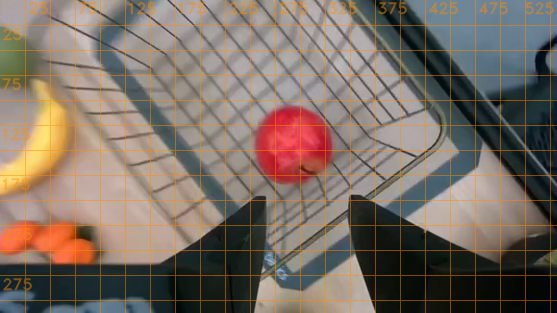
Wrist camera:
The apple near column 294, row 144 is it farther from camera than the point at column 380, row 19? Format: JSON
{"answer": false}
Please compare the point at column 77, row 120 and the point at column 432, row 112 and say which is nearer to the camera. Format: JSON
{"answer": "point at column 432, row 112"}
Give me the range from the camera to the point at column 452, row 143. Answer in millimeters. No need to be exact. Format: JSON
{"answer_mm": 318}
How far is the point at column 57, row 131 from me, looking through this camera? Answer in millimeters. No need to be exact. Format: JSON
{"answer_mm": 345}
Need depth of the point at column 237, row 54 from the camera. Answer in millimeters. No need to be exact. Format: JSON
{"answer_mm": 335}
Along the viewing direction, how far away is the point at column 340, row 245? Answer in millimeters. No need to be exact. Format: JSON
{"answer_mm": 344}
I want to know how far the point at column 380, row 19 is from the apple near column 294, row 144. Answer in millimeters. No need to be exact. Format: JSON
{"answer_mm": 178}
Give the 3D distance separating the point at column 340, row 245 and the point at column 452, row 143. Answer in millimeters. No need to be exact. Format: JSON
{"answer_mm": 176}
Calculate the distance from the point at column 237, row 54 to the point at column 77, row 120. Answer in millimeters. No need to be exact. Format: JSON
{"answer_mm": 229}
